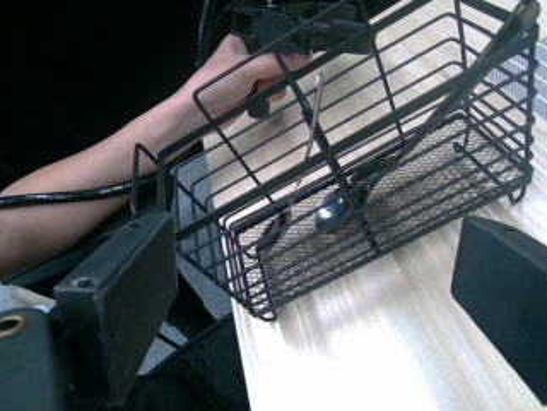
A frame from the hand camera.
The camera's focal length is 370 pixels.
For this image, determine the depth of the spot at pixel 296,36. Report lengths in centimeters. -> 31.3
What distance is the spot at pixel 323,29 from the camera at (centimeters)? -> 30.7
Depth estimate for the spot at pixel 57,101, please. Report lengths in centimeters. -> 114.5
